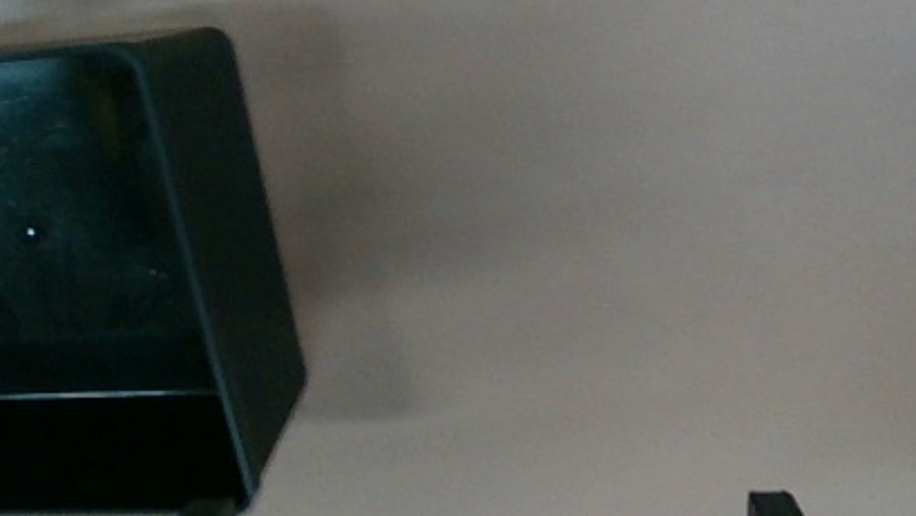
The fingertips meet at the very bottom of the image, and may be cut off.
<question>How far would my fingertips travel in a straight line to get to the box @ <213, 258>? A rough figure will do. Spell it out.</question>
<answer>eleven inches</answer>
